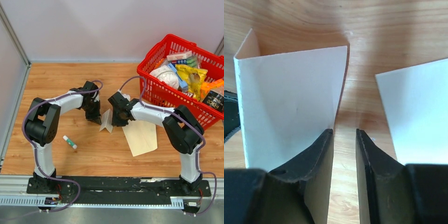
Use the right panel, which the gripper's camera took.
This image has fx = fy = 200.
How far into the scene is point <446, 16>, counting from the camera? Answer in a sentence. That's 0.101 m.
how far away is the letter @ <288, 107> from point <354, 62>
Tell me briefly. Roughly 0.052 m.
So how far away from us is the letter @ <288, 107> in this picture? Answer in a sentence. I'd say 0.133 m.
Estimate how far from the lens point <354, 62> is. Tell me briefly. About 0.128 m.
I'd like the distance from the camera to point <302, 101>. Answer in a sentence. I'd estimate 0.136 m.
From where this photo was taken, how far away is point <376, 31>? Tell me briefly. About 0.115 m.
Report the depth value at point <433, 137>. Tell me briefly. Looks like 0.136 m.
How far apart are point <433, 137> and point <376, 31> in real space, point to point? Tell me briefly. roughly 0.080 m
